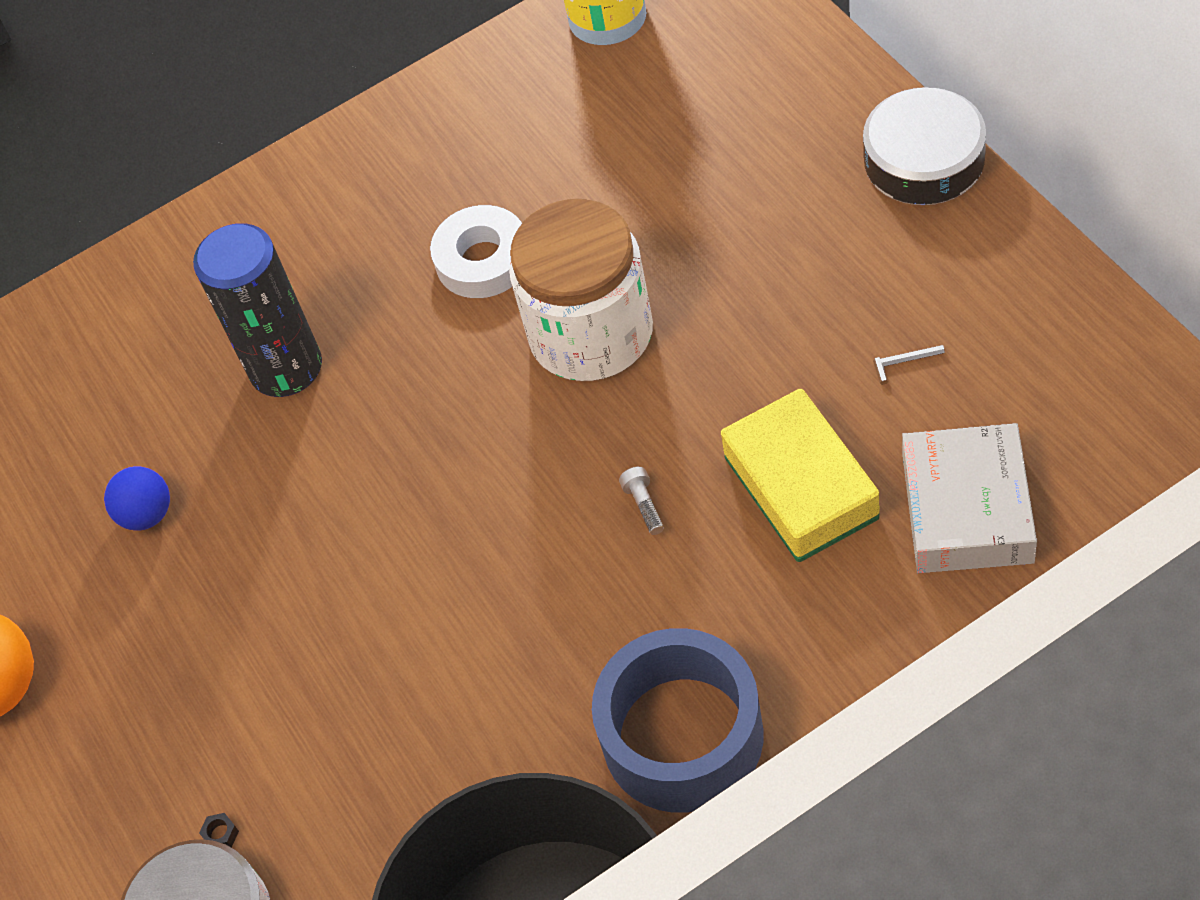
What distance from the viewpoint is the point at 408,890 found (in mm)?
1112

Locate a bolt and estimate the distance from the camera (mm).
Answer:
[637, 487], 1281 mm

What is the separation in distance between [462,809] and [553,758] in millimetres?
108

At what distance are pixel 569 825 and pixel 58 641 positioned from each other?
14.95 inches

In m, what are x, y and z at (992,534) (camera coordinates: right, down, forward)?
(0.240, 0.052, 1.211)

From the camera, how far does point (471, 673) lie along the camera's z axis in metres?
1.241

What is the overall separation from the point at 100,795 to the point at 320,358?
1.104 ft

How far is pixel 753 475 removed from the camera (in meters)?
1.252

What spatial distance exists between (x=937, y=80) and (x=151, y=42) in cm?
147.0

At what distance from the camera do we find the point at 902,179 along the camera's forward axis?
4.484 feet

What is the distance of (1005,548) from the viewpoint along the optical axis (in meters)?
1.211

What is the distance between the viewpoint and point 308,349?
4.441 feet

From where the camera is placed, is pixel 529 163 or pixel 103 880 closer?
pixel 103 880

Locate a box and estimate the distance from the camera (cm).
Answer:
(968, 498), 122.6 cm

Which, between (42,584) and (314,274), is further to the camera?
(314,274)

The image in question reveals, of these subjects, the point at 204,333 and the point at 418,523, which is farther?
the point at 204,333

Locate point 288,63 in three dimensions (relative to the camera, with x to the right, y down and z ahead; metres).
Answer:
(-0.438, -0.543, 2.776)

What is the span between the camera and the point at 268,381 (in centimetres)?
135.5

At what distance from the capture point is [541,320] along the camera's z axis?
1294mm
